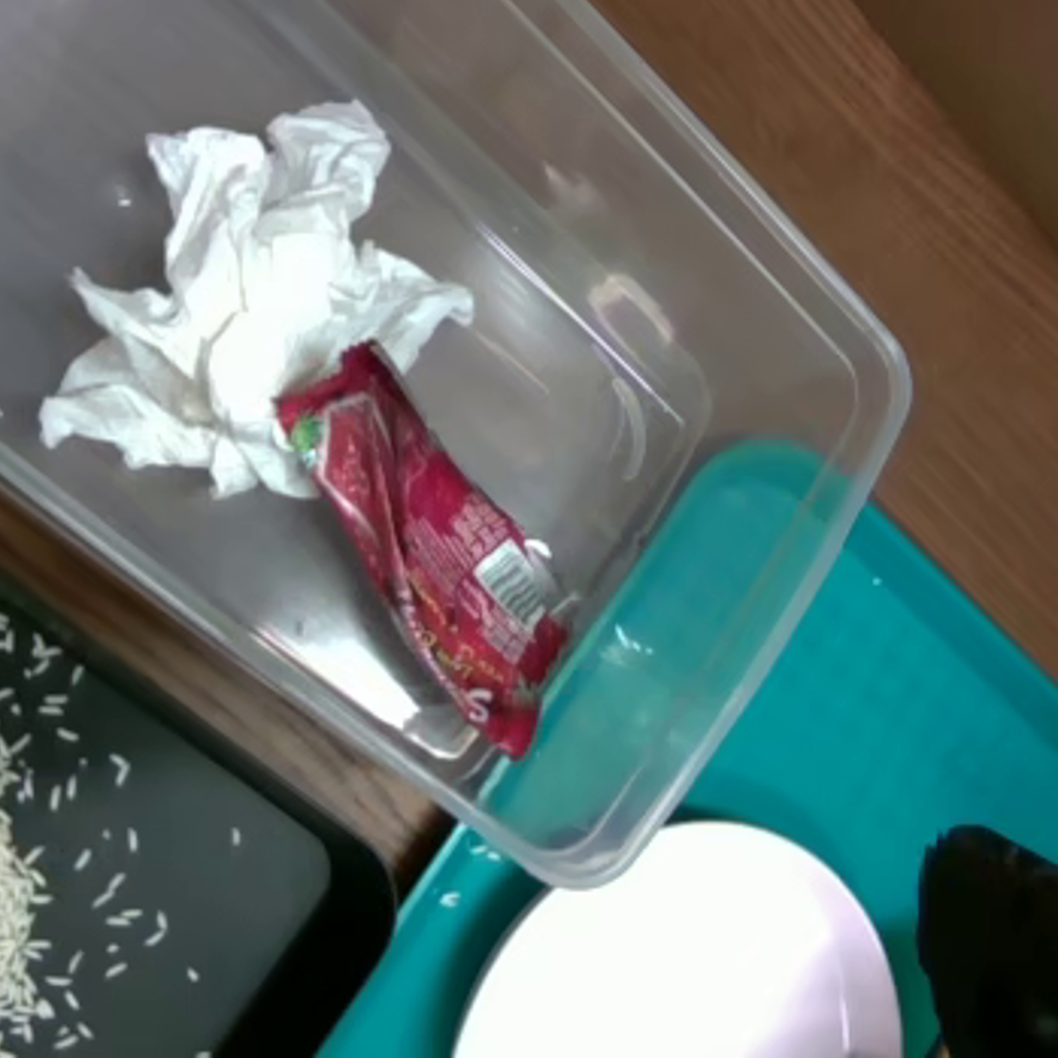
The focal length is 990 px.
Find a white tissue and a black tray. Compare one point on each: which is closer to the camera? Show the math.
White tissue: pixel (280, 295), depth ≈ 27.5 cm
Black tray: pixel (265, 886), depth ≈ 31.5 cm
Depths: 27.5 < 31.5
Closer: white tissue
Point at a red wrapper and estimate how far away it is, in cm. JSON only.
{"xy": [462, 577], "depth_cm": 32.0}
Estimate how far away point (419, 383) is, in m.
0.34
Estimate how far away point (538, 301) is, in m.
0.36
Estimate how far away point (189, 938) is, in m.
0.31
